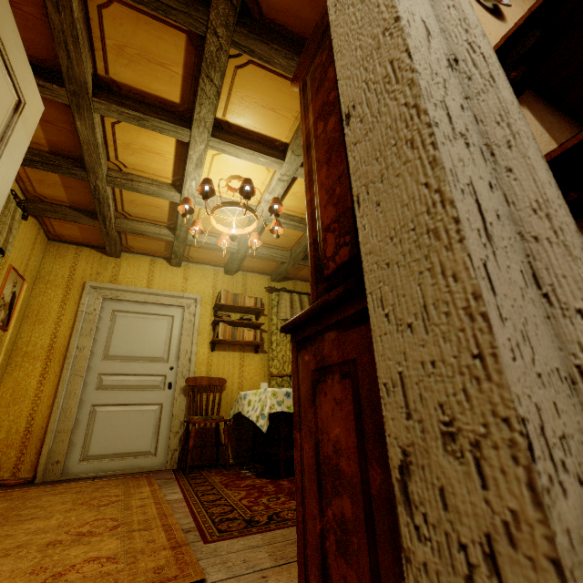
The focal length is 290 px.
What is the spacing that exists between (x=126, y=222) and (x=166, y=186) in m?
0.95

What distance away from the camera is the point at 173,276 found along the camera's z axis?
4547 millimetres

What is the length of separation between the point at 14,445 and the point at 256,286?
139 inches

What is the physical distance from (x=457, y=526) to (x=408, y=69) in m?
0.77

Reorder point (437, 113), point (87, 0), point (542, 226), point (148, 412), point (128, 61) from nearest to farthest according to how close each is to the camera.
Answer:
point (542, 226)
point (437, 113)
point (87, 0)
point (128, 61)
point (148, 412)

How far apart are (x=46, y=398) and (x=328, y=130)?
4.23 metres

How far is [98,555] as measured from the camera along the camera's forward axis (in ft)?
4.66

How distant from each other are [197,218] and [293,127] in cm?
174

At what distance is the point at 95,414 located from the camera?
3590 mm

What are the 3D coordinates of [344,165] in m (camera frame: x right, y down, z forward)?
(0.17, -0.41, 0.94)

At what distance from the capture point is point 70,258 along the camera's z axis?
404cm

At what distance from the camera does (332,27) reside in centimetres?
94

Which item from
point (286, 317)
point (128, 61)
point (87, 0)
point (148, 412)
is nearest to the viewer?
point (87, 0)

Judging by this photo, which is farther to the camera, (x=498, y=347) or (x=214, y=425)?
(x=214, y=425)

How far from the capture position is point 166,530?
5.57 ft

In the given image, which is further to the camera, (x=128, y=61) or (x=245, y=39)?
(x=128, y=61)

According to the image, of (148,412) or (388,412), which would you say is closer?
(388,412)

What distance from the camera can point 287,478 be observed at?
2.92 metres

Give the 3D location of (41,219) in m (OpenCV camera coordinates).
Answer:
(-3.10, -0.90, 3.61)

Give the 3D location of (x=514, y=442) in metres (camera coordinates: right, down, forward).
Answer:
(0.25, 0.17, 0.33)

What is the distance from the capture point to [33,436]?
10.7ft

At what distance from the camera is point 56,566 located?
1330 mm

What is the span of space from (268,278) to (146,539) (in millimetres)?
4009
